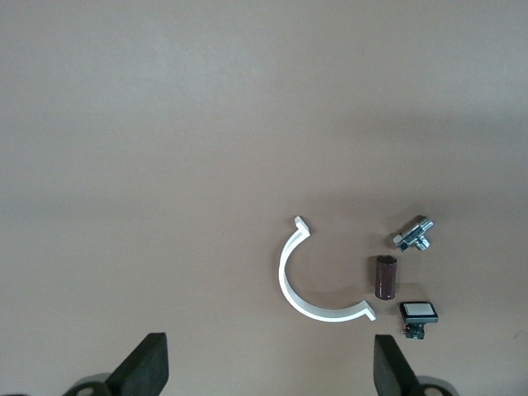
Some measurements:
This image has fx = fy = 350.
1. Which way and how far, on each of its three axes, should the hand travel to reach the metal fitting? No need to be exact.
Roughly 18 centimeters right, 2 centimeters up and 33 centimeters forward.
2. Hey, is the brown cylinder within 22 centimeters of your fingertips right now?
no
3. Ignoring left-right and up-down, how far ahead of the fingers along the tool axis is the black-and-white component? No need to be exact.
Looks like 36 centimeters.
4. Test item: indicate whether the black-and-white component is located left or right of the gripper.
It's right for the black-and-white component.
